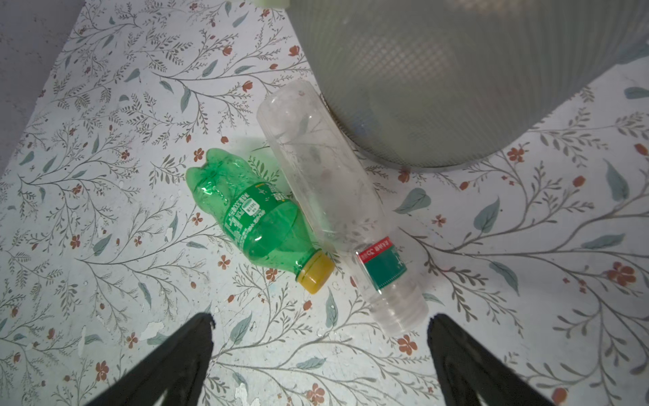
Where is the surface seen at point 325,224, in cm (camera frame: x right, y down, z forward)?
(0.2, 1.9, 17.0)

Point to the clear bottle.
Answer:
(330, 183)

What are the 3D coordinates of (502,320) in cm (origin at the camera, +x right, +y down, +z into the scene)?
(14.1, 9.1, 17.8)

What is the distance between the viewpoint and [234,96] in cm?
30.1

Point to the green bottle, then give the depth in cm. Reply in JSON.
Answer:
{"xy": [252, 222], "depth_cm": 18.0}

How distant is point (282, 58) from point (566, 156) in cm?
31.3

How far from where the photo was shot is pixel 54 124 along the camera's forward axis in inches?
15.15

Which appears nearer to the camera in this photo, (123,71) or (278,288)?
(278,288)

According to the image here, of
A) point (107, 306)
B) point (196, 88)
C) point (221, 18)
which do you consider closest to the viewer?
point (107, 306)

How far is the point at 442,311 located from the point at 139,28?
0.588 metres

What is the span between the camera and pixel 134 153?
32.2 cm

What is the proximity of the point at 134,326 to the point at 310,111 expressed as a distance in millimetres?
294

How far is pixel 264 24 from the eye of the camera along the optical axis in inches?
12.57

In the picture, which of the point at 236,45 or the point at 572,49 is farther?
the point at 236,45

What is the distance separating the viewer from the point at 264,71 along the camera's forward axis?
29.9cm

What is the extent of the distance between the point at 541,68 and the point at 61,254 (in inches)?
20.45

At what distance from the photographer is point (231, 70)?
1.031 ft

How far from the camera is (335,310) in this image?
208 millimetres

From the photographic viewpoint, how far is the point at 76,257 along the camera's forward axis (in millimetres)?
301
